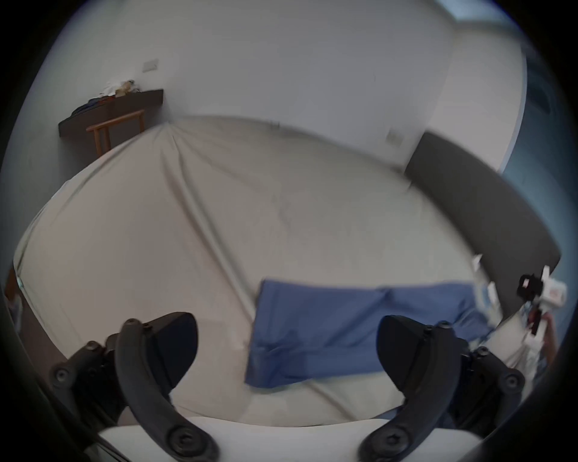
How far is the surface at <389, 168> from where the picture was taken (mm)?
Somewhere near 1259 mm.
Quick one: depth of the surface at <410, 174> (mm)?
1255 mm, roughly.
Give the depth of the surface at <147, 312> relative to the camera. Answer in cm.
Roughly 16 cm from the viewpoint.
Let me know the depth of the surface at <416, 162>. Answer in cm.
Around 118 cm.
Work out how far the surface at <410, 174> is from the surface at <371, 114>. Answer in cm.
Approximately 64 cm.
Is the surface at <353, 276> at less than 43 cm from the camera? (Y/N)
Y.
